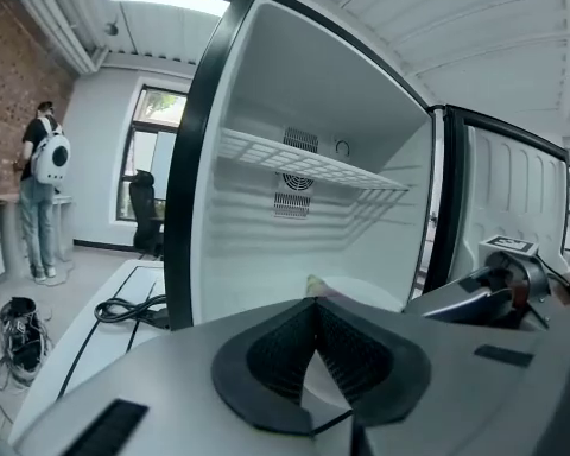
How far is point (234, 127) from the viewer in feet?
1.033

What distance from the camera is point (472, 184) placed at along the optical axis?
0.224 metres

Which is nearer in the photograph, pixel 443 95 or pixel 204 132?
pixel 204 132

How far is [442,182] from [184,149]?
0.401 m

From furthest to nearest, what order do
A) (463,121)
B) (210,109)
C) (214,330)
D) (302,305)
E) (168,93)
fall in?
1. (168,93)
2. (463,121)
3. (210,109)
4. (302,305)
5. (214,330)

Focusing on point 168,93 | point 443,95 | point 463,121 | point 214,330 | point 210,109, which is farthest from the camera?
point 168,93

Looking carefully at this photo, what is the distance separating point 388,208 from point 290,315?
1.213 feet

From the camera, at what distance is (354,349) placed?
0.073 metres

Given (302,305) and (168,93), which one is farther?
(168,93)

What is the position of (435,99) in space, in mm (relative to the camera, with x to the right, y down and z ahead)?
(2252, -1968, 1759)

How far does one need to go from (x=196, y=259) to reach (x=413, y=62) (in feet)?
9.153

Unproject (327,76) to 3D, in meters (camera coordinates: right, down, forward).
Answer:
(0.059, -0.236, 0.219)

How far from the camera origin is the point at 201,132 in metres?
0.127

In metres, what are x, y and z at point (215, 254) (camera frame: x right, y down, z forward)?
(-0.137, 0.054, 0.351)

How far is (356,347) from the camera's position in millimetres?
72

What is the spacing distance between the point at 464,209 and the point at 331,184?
11.83 inches

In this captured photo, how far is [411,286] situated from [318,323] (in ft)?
1.072

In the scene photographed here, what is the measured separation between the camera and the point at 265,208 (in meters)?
0.381

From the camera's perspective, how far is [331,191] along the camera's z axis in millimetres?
438

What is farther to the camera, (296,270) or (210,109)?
(296,270)

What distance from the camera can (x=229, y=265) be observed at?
0.366m

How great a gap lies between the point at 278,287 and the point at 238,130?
13.80 inches

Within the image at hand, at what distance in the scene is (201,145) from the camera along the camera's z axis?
0.423 ft
